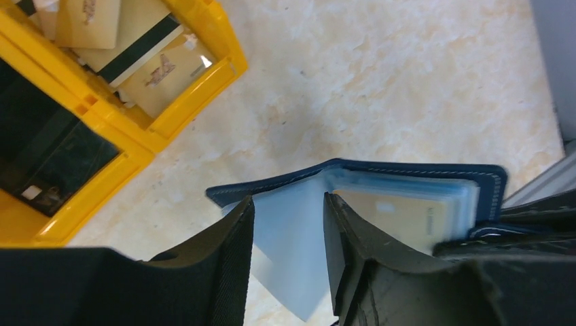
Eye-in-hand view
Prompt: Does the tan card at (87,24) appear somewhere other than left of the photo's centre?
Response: No

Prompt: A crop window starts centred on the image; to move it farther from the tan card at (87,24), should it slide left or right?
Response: Right

